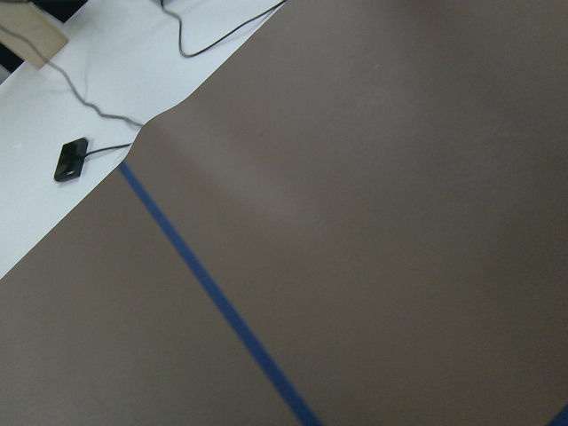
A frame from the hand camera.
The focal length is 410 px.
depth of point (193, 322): 305 millimetres
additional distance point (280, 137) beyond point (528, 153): 91 millimetres
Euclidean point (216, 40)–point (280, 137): 332 millimetres
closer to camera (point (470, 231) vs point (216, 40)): Point (470, 231)
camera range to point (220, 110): 399 millimetres
